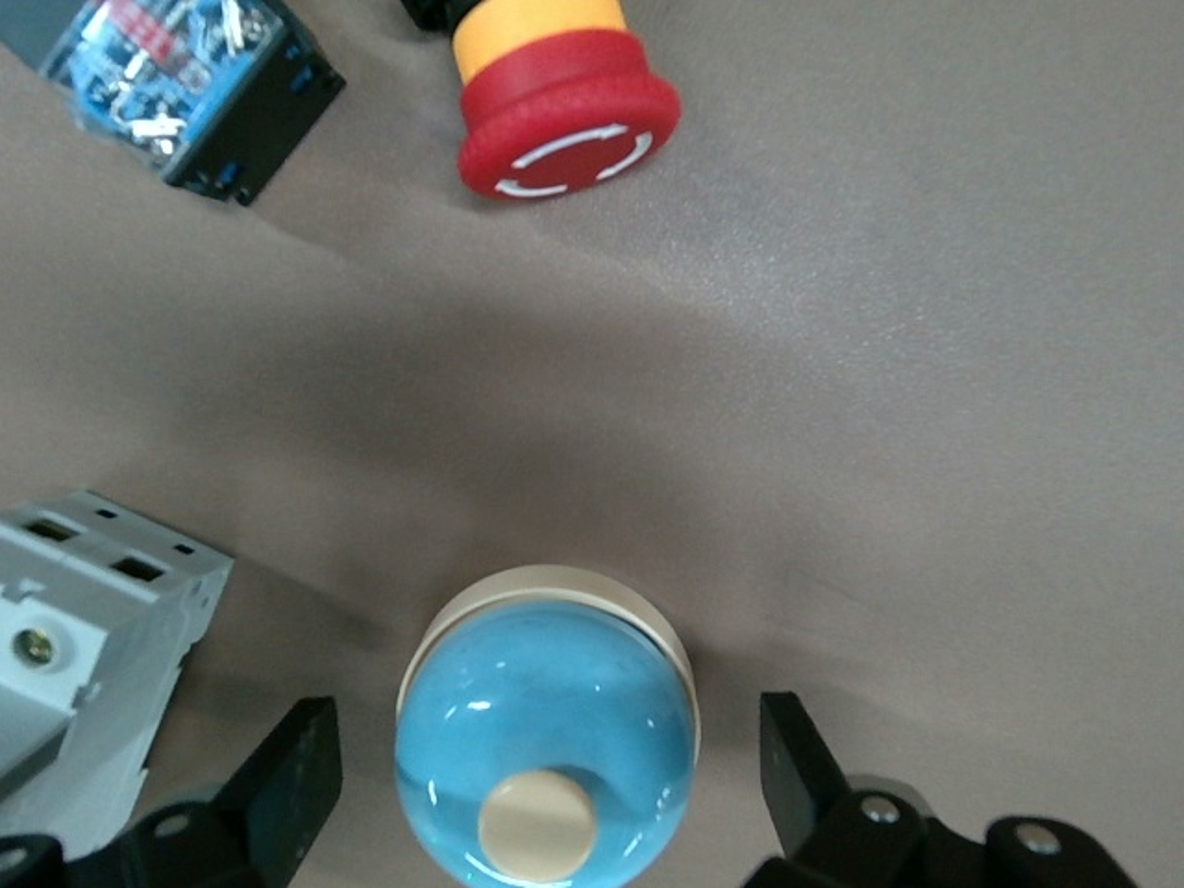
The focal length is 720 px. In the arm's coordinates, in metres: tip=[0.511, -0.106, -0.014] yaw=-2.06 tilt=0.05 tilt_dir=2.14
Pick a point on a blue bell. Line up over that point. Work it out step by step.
Blue bell: pixel (546, 731)
Going straight down, the gripper lands at: (548, 707)
Gap right in the image ≈ 0.003 m
Gap up in the image ≈ 0.018 m (measured in the arm's xy plane; from this camera angle, the point appears below the landing spot)
Image right, in the arm's axes = (cos(yaw), sin(yaw)) = (cos(-2.06), sin(-2.06)) = (-0.470, -0.883)
Image up, in the arm's axes = (-sin(yaw), cos(yaw)) = (0.883, -0.470)
Move = gap right × image right + gap up × image up = 0.003 × (-0.470, -0.883) + 0.018 × (0.883, -0.470) = (0.014, -0.011) m
New position = tip + move = (0.511, -0.106) + (0.014, -0.011) = (0.525, -0.117) m
Length of the move = √(0.014² + (-0.011)²) = 0.018 m
Lined up before moving (within 0.02 m)? 0.018 < 0.02, so yes
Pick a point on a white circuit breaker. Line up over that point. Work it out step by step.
White circuit breaker: pixel (84, 600)
Going straight down, the gripper lands at: (548, 707)
Gap right in the image ≈ -0.072 m
Gap up in the image ≈ 0.042 m
Image right, in the arm's axes = (cos(yaw), sin(yaw)) = (cos(-2.06), sin(-2.06)) = (-0.470, -0.883)
Image up, in the arm's axes = (-sin(yaw), cos(yaw)) = (0.883, -0.470)
Move = gap right × image right + gap up × image up = -0.072 × (-0.470, -0.883) + 0.042 × (0.883, -0.470) = (0.071, 0.044) m
New position = tip + move = (0.511, -0.106) + (0.071, 0.044) = (0.582, -0.062) m
Length of the move = √(0.071² + 0.044²) = 0.084 m
Lined up before moving (within 0.02 m)? 0.084 ≥ 0.02, so no
